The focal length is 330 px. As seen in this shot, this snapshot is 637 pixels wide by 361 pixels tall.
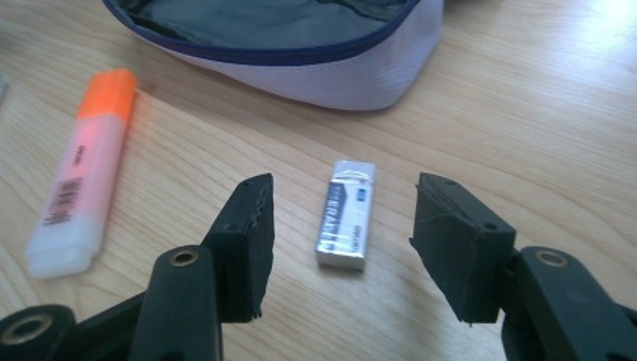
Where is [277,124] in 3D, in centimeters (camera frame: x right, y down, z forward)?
(-2.1, -2.9, 17.2)

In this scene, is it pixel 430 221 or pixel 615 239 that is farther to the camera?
pixel 615 239

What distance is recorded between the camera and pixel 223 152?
16.4 cm

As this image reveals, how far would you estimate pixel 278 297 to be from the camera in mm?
119

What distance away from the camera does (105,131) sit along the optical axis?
162 mm

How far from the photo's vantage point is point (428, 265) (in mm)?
91

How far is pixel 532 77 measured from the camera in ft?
0.56

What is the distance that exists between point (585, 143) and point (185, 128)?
194 mm

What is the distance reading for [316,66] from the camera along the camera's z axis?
0.14 meters

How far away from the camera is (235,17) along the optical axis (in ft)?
0.76

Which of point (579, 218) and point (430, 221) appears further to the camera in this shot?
point (579, 218)

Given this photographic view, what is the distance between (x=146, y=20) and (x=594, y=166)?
0.871 feet

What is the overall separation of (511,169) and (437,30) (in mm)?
91

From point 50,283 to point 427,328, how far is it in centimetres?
14.7

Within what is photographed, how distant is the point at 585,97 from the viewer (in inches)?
6.30

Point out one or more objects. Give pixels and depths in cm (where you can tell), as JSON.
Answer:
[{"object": "orange-capped highlighter", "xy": [80, 173], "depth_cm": 14.5}, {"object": "small silver-wrapped eraser", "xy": [346, 212], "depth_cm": 12.3}, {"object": "open pencil case", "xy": [301, 45]}]

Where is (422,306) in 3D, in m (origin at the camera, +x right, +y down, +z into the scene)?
(0.036, 0.043, 0.112)

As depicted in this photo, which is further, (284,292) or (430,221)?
(284,292)
